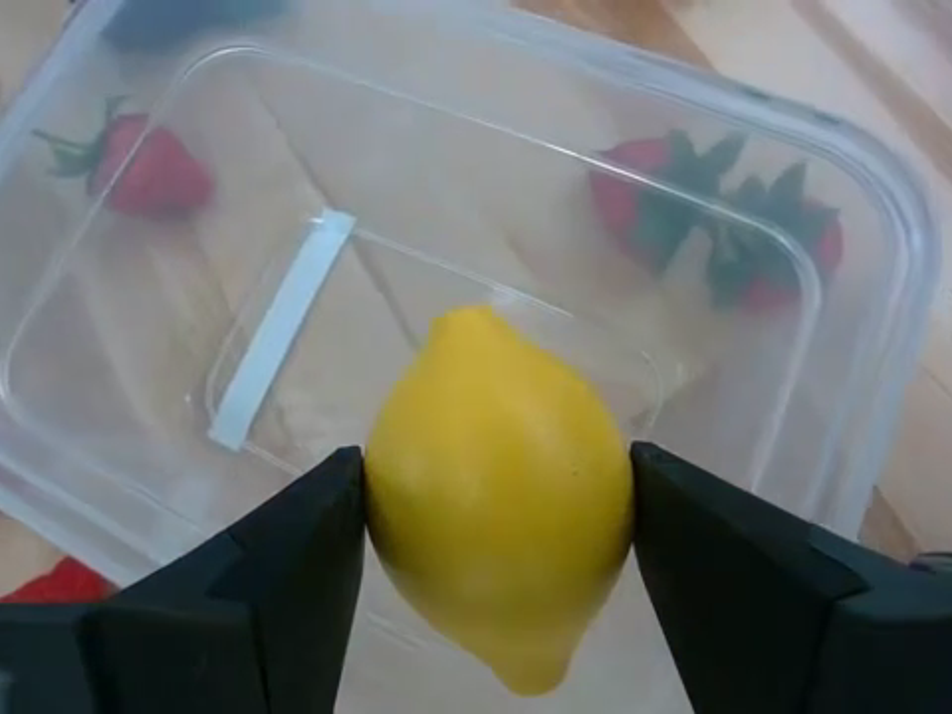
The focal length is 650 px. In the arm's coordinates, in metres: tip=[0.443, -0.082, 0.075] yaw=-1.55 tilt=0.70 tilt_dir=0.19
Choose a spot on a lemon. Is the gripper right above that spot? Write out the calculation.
Lemon: pixel (500, 494)
Where the gripper would land: (493, 476)
Offset right in the image ≈ 0.002 m
Offset up in the image ≈ -0.006 m
Image right, in the arm's axes = (cos(yaw), sin(yaw)) = (cos(-1.55), sin(-1.55)) = (0.021, -1.000)
Image up, in the arm's axes = (-sin(yaw), cos(yaw)) = (1.000, 0.021)
Move = offset right · image right + offset up · image up = 0.002 · (0.021, -1.000) + (-0.006) · (1.000, 0.021) = (-0.006, -0.002) m
Goal = tip + move = (0.443, -0.082) + (-0.006, -0.002) = (0.437, -0.084) m
Distance to move = √((-0.006)² + (-0.002)²) = 0.006 m
Lined up (within 0.02 m)? 0.006 < 0.02, so yes
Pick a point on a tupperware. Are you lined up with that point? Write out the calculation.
Tupperware: pixel (387, 278)
Where the gripper would land: (493, 476)
Offset right in the image ≈ -0.035 m
Offset up in the image ≈ 0.076 m
Image right, in the arm's axes = (cos(yaw), sin(yaw)) = (cos(-1.55), sin(-1.55)) = (0.021, -1.000)
Image up, in the arm's axes = (-sin(yaw), cos(yaw)) = (1.000, 0.021)
Move = offset right · image right + offset up · image up = -0.035 · (0.021, -1.000) + 0.076 · (1.000, 0.021) = (0.075, 0.037) m
Goal = tip + move = (0.443, -0.082) + (0.075, 0.037) = (0.518, -0.045) m
Distance to move = √(0.075² + 0.037²) = 0.084 m
Lined up (within 0.02 m)? 0.084 ≥ 0.02, so no
